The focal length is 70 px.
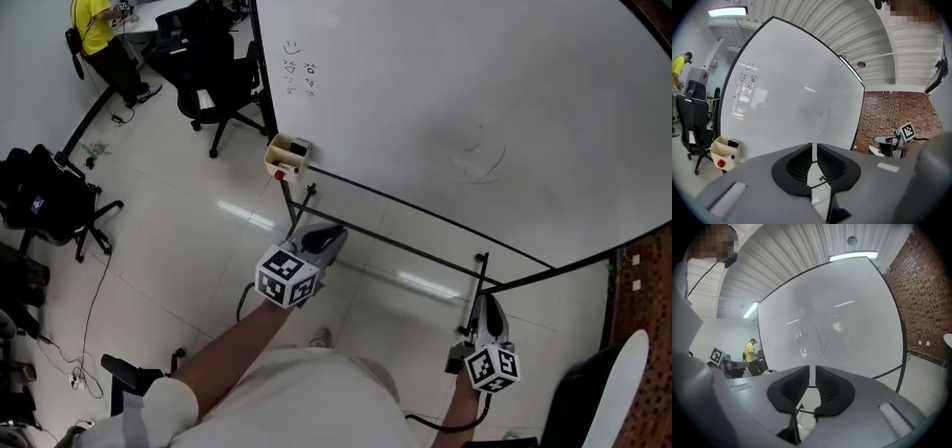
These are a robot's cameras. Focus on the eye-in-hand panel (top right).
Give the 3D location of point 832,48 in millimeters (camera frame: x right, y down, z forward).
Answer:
(514, -1613, 1347)

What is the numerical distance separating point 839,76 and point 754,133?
2.165ft

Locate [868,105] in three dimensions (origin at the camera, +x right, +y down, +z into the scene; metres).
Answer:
(1.942, -0.223, 1.989)

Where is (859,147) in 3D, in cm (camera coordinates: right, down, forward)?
(157.4, 119.4, 191.8)

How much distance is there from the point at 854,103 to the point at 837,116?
0.304 meters

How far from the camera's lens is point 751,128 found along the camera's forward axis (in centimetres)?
25.3

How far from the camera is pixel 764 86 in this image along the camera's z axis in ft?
0.857

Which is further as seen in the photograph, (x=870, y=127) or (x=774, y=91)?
(x=870, y=127)

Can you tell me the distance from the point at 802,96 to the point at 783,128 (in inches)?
7.65

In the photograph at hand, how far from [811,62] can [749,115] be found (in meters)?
0.423

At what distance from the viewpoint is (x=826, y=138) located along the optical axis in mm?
498

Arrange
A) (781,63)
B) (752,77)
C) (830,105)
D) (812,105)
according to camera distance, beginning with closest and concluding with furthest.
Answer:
1. (752,77)
2. (781,63)
3. (812,105)
4. (830,105)

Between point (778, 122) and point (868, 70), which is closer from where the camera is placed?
point (778, 122)

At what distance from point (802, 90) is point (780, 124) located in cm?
20.6

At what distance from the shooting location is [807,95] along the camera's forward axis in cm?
37.5

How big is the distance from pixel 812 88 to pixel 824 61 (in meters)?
0.223

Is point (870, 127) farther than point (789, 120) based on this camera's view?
Yes

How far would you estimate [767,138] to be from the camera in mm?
295

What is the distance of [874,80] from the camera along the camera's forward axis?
1862 mm

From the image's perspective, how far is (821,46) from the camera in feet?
1.216

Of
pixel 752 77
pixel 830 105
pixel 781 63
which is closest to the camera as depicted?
pixel 752 77

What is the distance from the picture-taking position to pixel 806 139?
0.409 m

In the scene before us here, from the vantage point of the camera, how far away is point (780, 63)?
0.905ft
